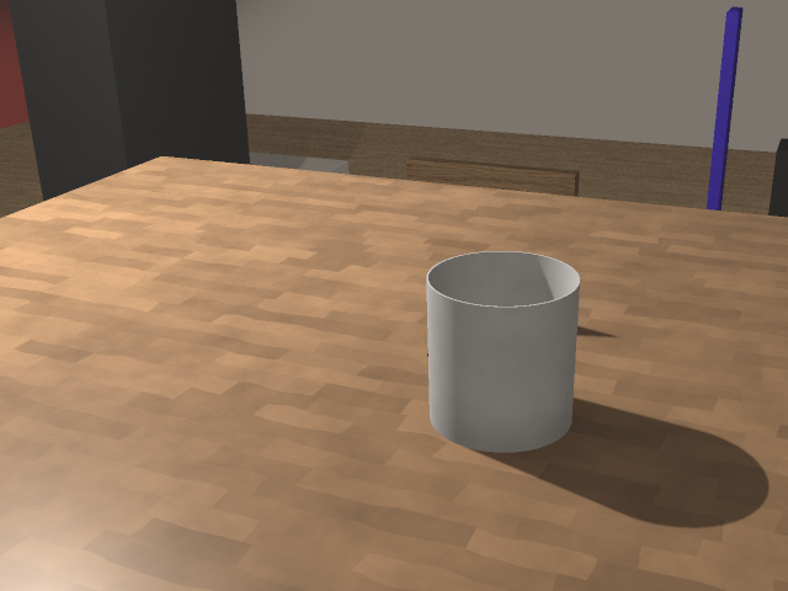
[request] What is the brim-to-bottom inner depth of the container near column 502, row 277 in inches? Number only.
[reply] 4.8
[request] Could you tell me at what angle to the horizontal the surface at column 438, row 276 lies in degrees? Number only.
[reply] 89
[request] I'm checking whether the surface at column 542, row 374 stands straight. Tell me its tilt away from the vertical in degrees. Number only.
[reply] 0
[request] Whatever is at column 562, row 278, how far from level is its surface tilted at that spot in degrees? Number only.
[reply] 90
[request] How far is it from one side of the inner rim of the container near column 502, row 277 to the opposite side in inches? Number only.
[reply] 4.6
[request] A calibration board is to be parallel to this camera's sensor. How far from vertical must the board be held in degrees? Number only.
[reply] 23
